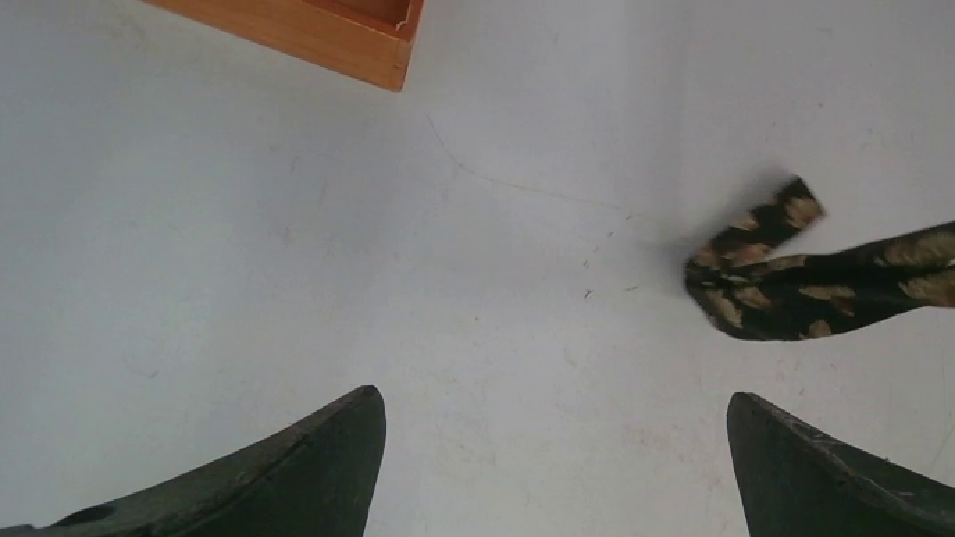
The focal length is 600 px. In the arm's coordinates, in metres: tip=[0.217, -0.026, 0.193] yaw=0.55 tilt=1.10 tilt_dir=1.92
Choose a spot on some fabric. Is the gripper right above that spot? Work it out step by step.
Fabric: pixel (779, 294)
Where the gripper would land: (427, 424)
Gap right in the picture: about 0.198 m
Gap up in the picture: about 0.078 m
Picture right, in the arm's axes = (cos(yaw), sin(yaw)) = (cos(0.55), sin(0.55)) = (0.853, 0.523)
Picture up, in the arm's axes = (-sin(yaw), cos(yaw)) = (-0.523, 0.853)
Move = gap right * picture right + gap up * picture up = 0.198 * (0.853, 0.523) + 0.078 * (-0.523, 0.853) = (0.128, 0.170) m
Goal = tip + move = (0.217, -0.026) + (0.128, 0.170) = (0.345, 0.144) m
Distance to move = sqrt(0.128^2 + 0.170^2) = 0.213 m
Lined up (within 0.02 m)? 0.213 >= 0.02, so no
